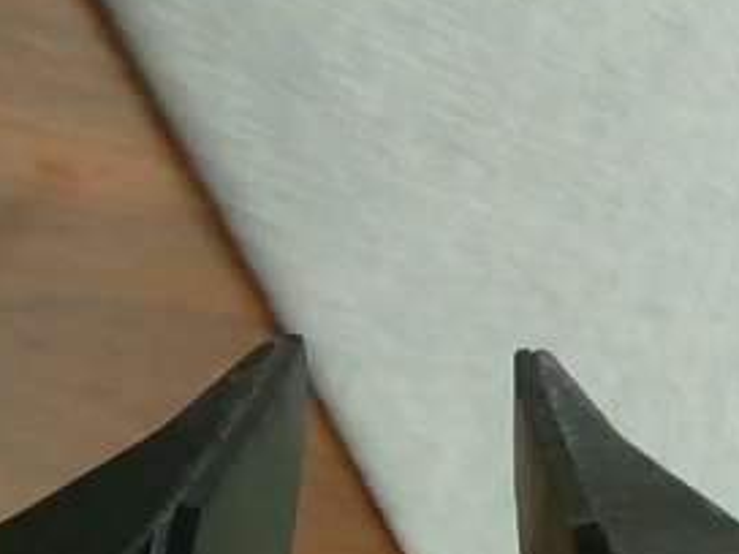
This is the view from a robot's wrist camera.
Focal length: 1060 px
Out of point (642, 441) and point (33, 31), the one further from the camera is point (642, 441).
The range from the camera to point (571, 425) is 11.0 cm.
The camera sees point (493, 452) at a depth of 31.5 cm.
